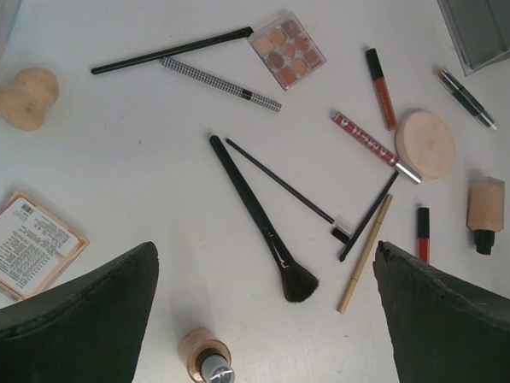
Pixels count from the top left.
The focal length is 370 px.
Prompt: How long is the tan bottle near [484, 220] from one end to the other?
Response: approximately 0.099 metres

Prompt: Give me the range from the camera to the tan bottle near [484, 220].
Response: approximately 0.464 metres

